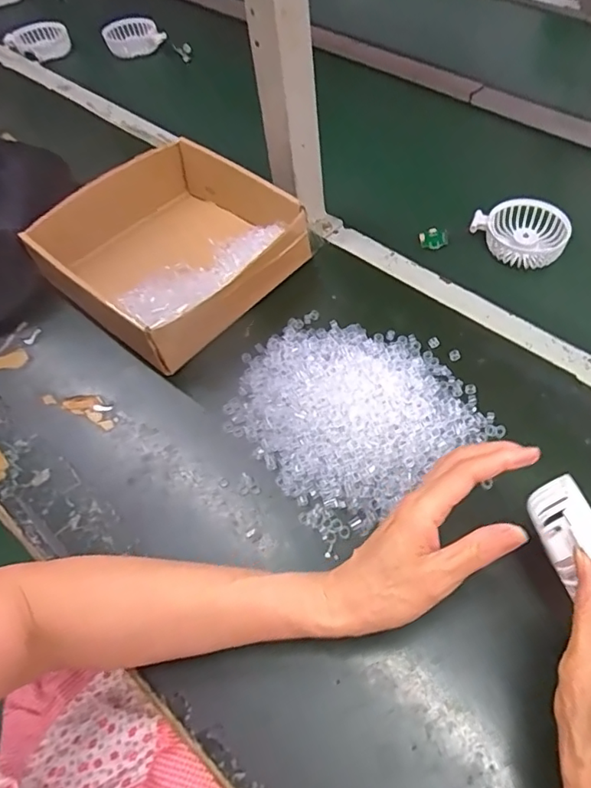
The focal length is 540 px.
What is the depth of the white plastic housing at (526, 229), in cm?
61.7
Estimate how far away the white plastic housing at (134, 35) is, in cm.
94.8
